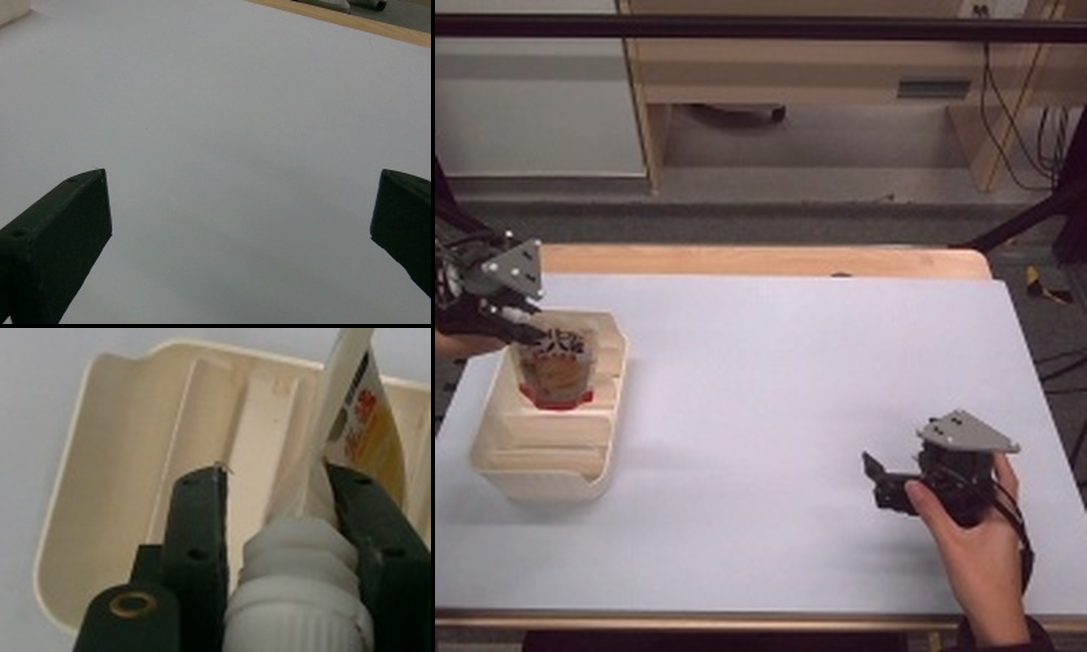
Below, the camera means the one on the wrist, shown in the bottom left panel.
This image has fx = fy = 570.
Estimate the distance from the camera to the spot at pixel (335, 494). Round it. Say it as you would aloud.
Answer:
four inches
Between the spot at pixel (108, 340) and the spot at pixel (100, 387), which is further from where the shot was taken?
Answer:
the spot at pixel (108, 340)
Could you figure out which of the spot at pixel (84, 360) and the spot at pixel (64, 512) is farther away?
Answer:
the spot at pixel (84, 360)
